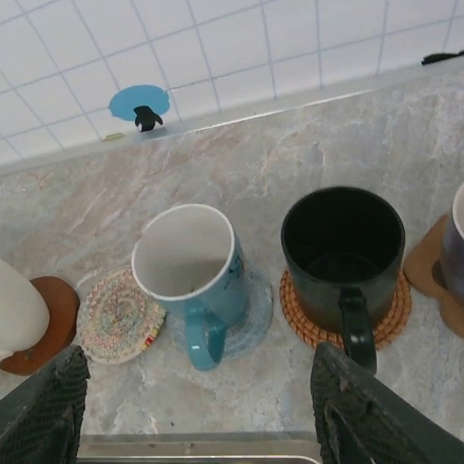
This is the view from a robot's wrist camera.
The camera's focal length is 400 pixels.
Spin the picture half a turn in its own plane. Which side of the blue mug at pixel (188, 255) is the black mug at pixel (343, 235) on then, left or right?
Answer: Left
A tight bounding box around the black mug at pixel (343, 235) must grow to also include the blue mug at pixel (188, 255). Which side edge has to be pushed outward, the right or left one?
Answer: Left
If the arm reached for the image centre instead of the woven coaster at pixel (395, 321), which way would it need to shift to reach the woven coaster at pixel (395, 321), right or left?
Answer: Right
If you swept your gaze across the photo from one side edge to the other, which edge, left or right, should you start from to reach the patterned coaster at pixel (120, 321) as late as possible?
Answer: Right
